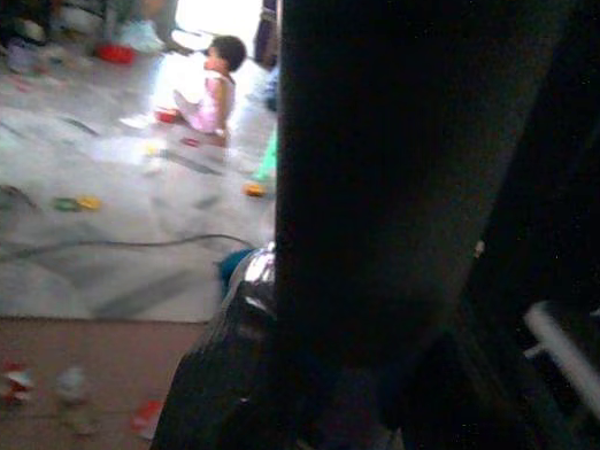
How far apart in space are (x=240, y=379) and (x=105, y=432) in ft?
3.25

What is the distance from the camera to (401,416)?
0.246 feet

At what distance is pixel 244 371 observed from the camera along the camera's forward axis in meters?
0.06

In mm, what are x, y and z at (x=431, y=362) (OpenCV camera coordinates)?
(19, 20, 66)

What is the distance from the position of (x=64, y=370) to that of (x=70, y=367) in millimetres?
12

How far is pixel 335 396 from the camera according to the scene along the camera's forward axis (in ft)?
0.23

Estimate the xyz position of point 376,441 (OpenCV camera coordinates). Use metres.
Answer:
(0.013, 0.037, 0.079)

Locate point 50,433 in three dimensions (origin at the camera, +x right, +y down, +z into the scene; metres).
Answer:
(-0.469, 0.391, 0.869)

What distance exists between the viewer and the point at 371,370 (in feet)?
0.22

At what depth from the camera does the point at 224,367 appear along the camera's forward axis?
2.40 inches

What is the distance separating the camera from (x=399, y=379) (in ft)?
0.23

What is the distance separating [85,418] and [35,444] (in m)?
0.09

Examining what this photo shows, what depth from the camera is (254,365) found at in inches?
2.42

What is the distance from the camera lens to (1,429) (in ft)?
2.79

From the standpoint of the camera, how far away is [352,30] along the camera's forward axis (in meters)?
0.06

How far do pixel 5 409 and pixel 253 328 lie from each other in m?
1.04

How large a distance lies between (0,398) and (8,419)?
4.9cm

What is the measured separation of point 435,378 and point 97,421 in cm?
100.9
